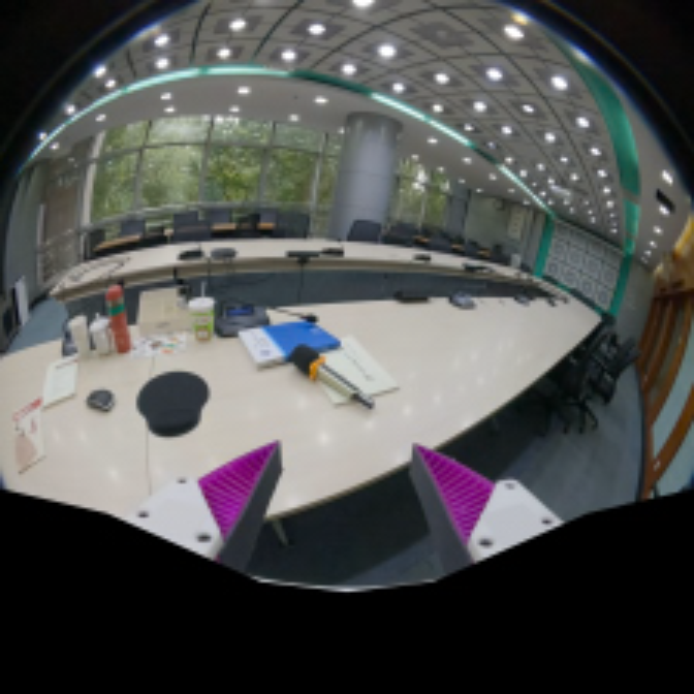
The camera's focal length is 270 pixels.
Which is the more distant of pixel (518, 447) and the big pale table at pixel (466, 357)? pixel (518, 447)
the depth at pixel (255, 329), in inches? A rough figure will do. 35 inches
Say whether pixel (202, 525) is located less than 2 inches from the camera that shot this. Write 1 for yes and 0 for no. 0
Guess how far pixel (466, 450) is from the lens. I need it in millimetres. 1596 millimetres
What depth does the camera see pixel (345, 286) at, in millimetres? 2997 millimetres
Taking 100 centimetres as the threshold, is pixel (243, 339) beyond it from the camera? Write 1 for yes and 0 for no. 0
